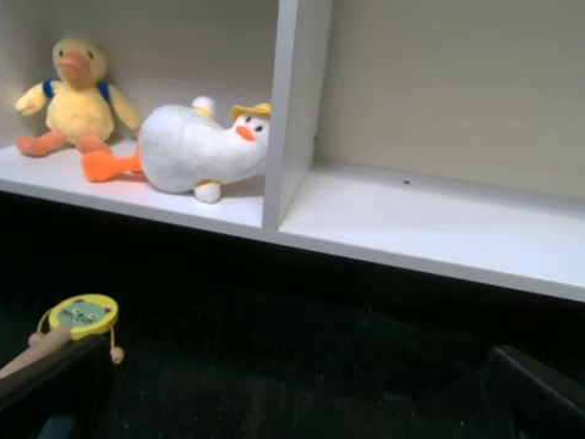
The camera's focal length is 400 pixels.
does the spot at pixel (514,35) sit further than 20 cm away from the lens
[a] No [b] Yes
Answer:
b
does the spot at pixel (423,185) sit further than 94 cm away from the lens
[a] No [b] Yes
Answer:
a
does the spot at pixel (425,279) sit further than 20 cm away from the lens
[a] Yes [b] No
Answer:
a
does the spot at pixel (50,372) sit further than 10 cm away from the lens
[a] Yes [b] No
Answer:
b
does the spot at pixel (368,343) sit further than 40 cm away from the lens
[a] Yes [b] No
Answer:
b
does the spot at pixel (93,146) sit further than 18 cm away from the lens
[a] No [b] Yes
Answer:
b
